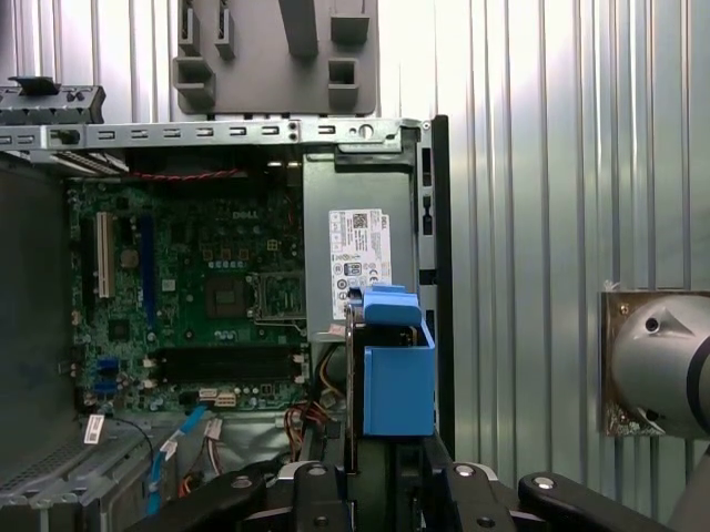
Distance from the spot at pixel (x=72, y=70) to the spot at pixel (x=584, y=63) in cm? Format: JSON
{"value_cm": 54.6}

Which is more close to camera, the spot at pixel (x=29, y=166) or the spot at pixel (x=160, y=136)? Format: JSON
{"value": "spot at pixel (x=160, y=136)"}

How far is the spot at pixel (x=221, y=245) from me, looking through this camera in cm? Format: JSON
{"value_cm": 44.8}

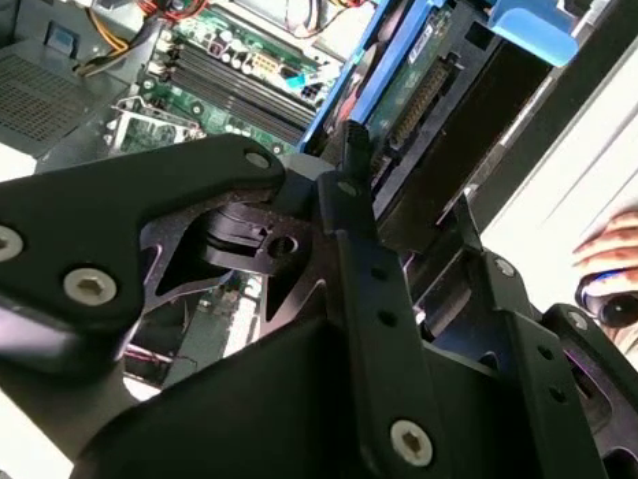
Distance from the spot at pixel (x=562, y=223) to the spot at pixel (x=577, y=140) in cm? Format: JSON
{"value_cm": 8.7}

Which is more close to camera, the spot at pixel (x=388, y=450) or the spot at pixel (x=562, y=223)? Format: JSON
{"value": "spot at pixel (x=388, y=450)"}

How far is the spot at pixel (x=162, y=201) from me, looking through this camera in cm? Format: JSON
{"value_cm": 8.8}

